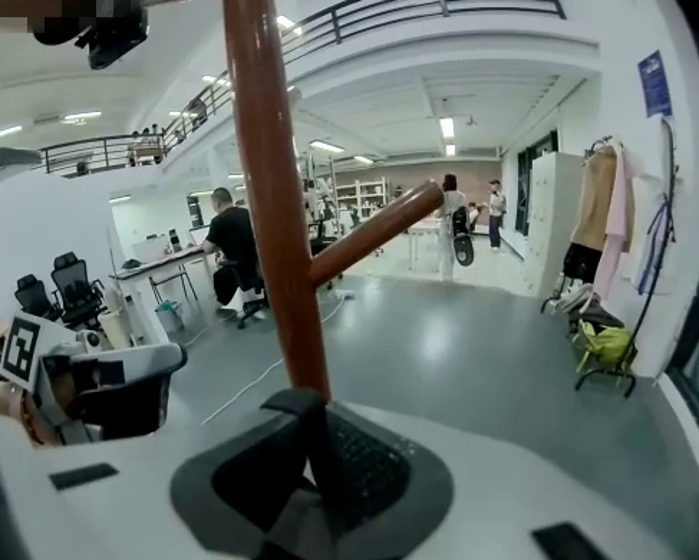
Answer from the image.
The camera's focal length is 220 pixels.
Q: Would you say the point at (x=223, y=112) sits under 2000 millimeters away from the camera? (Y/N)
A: N
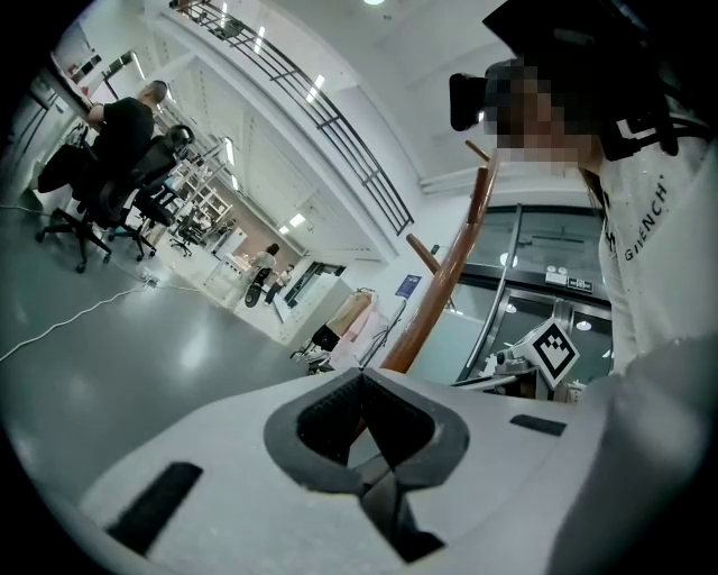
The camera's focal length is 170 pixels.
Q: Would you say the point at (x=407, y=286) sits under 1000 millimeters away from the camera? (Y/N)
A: N
